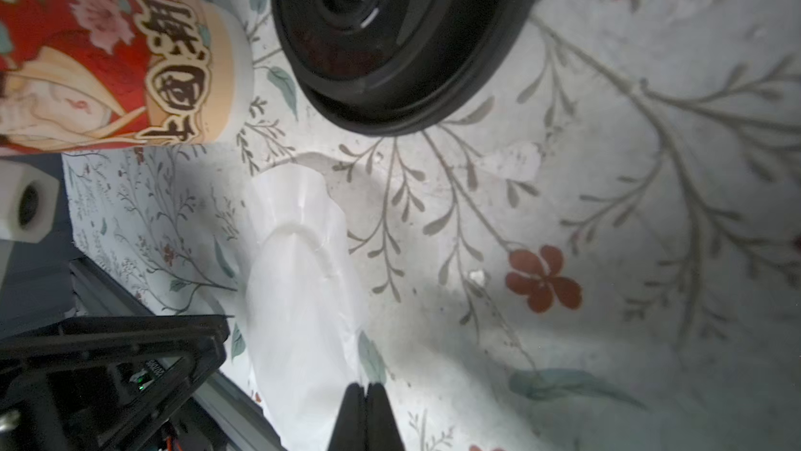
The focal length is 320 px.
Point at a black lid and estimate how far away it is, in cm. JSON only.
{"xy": [401, 15], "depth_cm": 8.2}
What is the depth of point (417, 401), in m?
0.120
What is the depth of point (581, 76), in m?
0.078
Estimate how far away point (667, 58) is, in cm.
6.8
